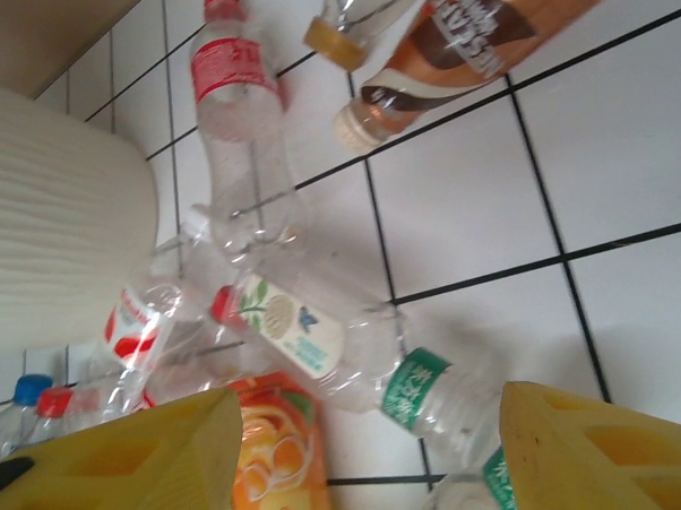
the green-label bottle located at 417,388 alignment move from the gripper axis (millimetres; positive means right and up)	[26, -82]
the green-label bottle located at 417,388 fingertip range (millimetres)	124
